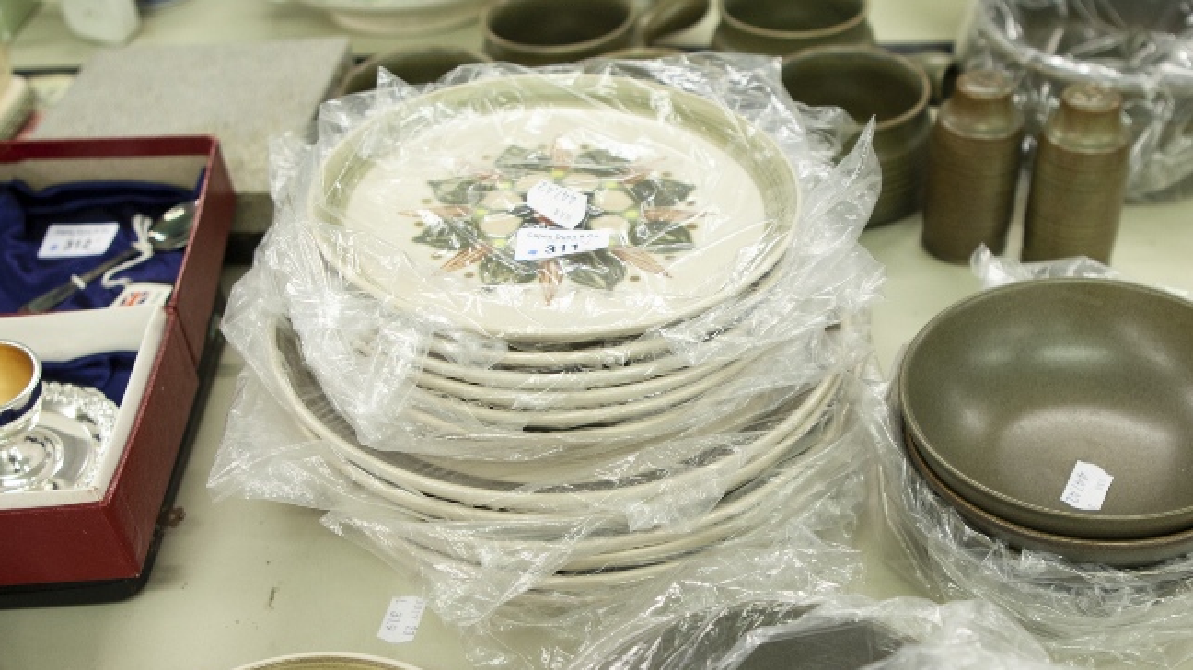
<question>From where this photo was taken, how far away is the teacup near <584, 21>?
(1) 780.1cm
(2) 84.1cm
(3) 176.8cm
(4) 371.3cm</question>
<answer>2</answer>
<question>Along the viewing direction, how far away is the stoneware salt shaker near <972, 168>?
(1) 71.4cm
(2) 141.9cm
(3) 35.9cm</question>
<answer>1</answer>
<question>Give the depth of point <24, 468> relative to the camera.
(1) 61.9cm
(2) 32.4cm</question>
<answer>1</answer>
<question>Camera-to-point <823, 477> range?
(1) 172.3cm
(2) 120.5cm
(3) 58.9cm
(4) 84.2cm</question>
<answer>3</answer>
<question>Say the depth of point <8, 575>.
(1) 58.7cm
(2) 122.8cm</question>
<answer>1</answer>
